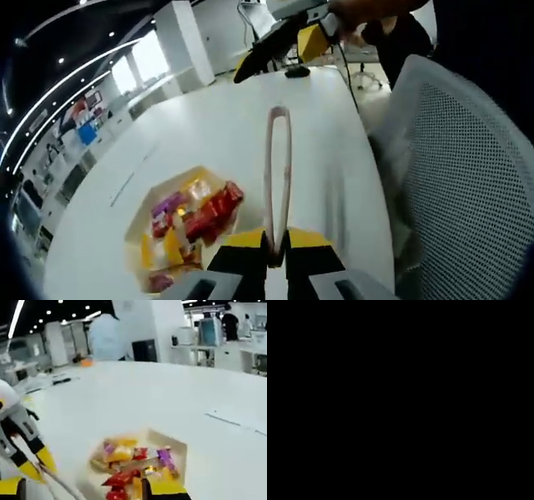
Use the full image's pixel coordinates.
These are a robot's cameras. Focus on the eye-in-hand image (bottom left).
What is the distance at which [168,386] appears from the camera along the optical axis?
0.829 m

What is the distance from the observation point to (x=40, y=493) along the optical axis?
0.904ft

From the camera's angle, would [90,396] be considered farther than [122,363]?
No

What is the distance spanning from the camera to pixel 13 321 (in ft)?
13.723

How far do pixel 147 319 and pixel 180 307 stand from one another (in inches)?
34.70

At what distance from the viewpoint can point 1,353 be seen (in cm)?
432.6

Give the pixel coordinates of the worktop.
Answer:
[253,444]

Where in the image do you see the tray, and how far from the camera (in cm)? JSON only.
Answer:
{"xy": [174, 448], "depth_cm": 36.4}

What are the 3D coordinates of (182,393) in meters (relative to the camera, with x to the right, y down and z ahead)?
(0.206, -0.026, 0.714)

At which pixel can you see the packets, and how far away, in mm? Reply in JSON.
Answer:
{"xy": [119, 479], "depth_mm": 261}

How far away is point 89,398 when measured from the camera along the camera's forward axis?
2.596ft

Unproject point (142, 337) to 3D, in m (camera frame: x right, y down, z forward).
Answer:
(0.210, -1.139, 3.110)

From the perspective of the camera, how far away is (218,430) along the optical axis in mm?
433

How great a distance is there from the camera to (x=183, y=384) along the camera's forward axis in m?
0.823

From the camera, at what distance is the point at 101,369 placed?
5.018 feet

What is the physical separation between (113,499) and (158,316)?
3079mm

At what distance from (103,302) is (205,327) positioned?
4055 millimetres

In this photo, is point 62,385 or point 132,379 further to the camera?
point 62,385

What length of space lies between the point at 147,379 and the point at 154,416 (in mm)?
452

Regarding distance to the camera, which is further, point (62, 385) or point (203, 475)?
point (62, 385)
